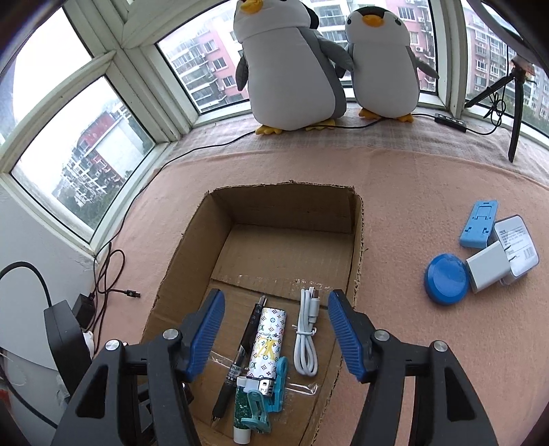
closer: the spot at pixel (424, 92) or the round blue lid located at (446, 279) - The round blue lid located at (446, 279)
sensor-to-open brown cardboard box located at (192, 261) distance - 22 centimetres
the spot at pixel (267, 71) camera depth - 27 centimetres
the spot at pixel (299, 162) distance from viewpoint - 31 centimetres
